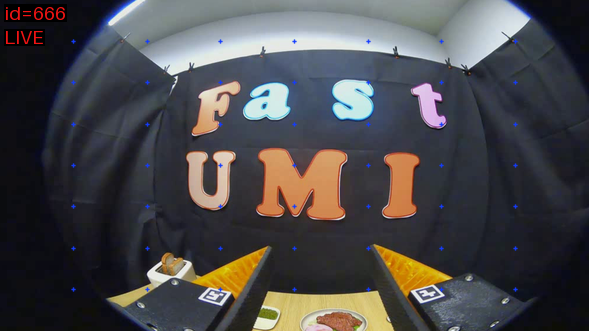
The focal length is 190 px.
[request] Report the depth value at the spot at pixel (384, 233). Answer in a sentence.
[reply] Looking through the camera, the spot at pixel (384, 233) is about 696 millimeters away.
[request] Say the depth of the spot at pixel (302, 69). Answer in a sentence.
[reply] The camera depth at the spot at pixel (302, 69) is 864 millimeters.
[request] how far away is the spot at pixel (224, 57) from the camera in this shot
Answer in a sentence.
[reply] From the lens, the spot at pixel (224, 57) is about 996 millimeters away.
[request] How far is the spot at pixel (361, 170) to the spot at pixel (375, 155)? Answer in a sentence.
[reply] The distance from the spot at pixel (361, 170) to the spot at pixel (375, 155) is 96 millimeters.
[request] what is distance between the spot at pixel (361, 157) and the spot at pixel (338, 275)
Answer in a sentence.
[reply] A string stretched from the spot at pixel (361, 157) to the spot at pixel (338, 275) would measure 608 millimeters.
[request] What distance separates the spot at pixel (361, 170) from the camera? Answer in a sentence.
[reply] In camera coordinates, the spot at pixel (361, 170) has a depth of 746 millimeters.
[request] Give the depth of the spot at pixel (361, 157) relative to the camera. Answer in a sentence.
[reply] The spot at pixel (361, 157) appears at a camera distance of 753 millimeters.
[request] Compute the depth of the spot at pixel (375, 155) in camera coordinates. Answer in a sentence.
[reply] The spot at pixel (375, 155) appears at a camera distance of 744 millimeters.
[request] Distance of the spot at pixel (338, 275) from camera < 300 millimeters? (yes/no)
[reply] No
